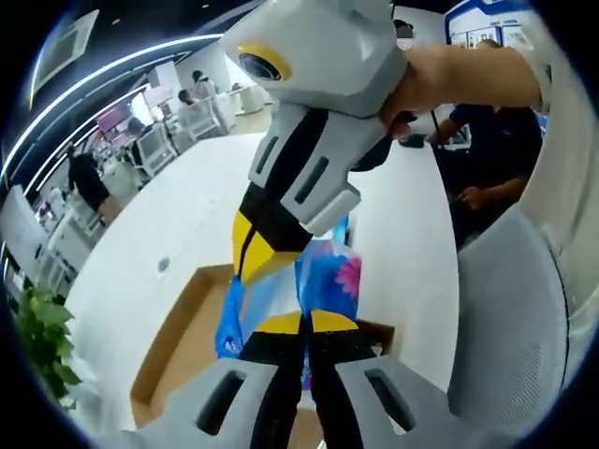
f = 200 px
depth from camera for point (272, 70)
Report lengths in centimetres.
6.4

Find out if point (404, 146) is farther than 27 centimeters from the camera
yes

Tell which is farther away: point (227, 120) or point (328, 322).
point (227, 120)

depth of point (325, 110)
Report lengths in centimetres.
10.2

What's the distance from my viewpoint to point (178, 317), in centimetres?
24.7

What's the range from the camera to point (378, 246), in centimetres?
33.8

